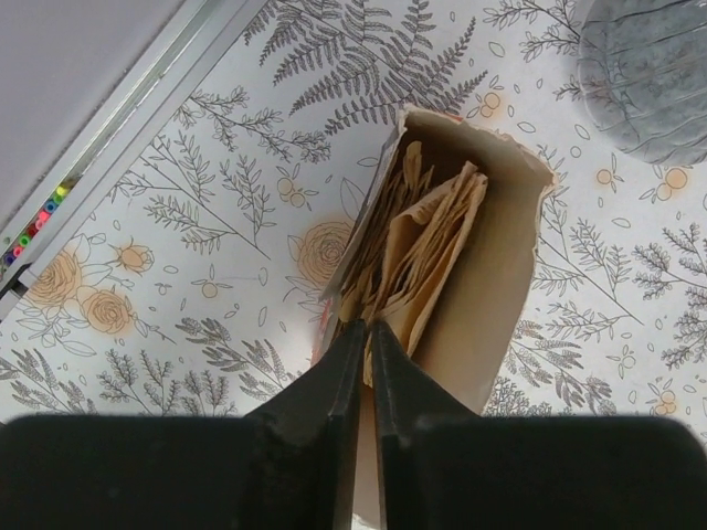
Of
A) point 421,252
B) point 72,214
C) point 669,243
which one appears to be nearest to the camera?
point 421,252

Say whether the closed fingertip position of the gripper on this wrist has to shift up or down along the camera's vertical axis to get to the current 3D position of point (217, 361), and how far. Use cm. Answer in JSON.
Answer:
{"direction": "down", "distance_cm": 3.9}

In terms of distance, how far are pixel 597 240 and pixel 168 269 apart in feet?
0.83

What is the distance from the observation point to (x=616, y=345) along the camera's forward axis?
0.931ft

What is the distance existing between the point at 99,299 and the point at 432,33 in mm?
246

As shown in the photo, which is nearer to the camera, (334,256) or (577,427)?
(577,427)

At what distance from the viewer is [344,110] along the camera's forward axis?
26.4 centimetres

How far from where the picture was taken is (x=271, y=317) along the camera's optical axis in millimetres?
288

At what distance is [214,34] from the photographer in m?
0.27

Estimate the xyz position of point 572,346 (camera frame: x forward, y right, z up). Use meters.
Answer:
(0.285, 0.135, -0.050)

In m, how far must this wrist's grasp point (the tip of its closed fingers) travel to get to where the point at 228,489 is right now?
0.11

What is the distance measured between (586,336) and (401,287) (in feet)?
0.61

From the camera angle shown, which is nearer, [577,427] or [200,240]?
[577,427]

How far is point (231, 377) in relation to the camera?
29.7cm

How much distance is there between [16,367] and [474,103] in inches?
12.55

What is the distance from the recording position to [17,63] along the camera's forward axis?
0.30 m

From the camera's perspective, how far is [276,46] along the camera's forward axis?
0.26m

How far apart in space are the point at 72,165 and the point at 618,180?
34.6 centimetres

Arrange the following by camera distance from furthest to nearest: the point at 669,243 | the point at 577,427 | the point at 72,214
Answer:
the point at 72,214 > the point at 669,243 > the point at 577,427

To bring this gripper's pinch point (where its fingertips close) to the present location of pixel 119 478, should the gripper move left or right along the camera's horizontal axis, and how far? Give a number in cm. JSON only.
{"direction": "left", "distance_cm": 2.0}

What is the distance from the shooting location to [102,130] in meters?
0.32

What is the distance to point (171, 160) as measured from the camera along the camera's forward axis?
0.27 m

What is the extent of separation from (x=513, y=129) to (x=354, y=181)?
0.308 ft

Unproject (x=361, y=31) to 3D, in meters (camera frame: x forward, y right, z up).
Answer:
(0.256, 0.005, 0.126)

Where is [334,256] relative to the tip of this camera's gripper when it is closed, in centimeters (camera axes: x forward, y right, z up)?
(13.0, -1.6, 2.5)

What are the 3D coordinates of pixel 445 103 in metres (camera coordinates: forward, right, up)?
(0.261, 0.051, 0.089)

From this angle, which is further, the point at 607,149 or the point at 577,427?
the point at 607,149
